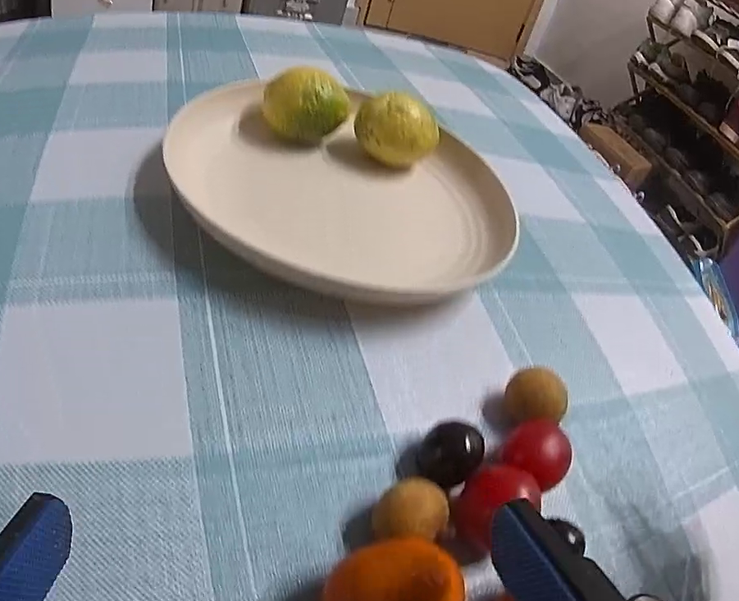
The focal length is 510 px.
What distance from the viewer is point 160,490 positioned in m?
0.146

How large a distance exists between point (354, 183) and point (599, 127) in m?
1.645

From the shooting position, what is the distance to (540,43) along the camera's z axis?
232.0cm

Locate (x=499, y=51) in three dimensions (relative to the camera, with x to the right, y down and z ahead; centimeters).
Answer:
(72.8, -131.5, 238.4)

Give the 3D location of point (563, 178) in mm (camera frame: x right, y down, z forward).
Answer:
(175, -109, 417)

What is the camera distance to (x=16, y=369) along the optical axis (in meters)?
0.154

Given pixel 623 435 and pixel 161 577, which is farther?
pixel 623 435

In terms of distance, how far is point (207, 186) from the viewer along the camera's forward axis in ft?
0.817

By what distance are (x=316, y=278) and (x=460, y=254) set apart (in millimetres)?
107

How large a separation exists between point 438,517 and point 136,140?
10.26 inches

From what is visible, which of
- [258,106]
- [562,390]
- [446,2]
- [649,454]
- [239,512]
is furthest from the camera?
[446,2]

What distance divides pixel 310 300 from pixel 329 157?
0.118 m

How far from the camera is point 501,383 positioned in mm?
228

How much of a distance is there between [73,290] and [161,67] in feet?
0.811

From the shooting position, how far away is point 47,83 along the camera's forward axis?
0.970 feet

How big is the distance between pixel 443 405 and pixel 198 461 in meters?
0.103

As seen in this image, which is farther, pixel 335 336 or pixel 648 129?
pixel 648 129

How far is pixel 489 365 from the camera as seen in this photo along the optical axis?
0.232 m

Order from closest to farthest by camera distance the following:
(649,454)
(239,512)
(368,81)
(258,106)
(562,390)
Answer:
(239,512) → (562,390) → (649,454) → (258,106) → (368,81)

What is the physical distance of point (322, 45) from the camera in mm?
468

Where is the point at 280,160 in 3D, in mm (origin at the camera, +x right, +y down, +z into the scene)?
(-50, -83, 285)

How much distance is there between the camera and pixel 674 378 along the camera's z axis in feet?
0.932

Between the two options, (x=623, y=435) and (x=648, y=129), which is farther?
(x=648, y=129)
